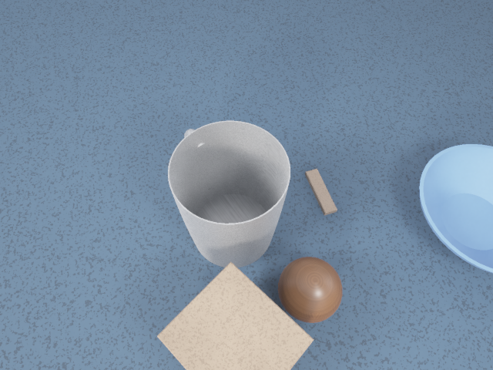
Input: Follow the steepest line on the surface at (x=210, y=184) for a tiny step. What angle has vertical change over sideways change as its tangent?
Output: 87°.
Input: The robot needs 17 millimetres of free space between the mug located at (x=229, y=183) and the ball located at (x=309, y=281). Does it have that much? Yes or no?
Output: Yes.
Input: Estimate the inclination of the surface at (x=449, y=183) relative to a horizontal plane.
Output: 40°.
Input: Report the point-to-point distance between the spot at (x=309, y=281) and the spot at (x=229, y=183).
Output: 136 millimetres.
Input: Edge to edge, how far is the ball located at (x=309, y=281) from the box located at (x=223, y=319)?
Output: 15 millimetres.
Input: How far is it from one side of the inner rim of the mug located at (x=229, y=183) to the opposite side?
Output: 92 millimetres.
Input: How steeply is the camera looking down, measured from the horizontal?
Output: 60°.
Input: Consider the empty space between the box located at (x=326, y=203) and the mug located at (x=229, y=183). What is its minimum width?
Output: 56 millimetres.
